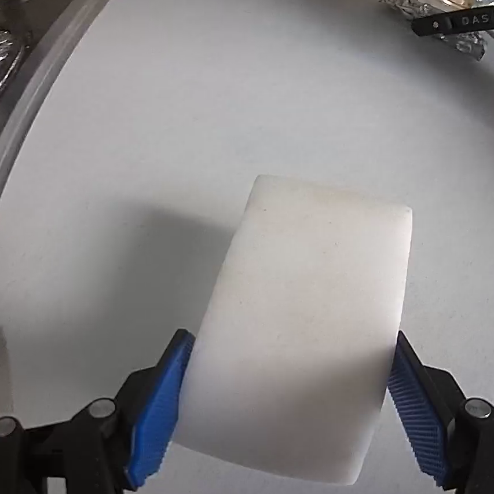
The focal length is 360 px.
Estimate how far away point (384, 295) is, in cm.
11.0
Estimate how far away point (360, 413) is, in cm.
9.3
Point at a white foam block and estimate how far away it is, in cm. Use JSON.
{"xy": [286, 379], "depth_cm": 9.6}
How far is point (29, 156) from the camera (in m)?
0.193
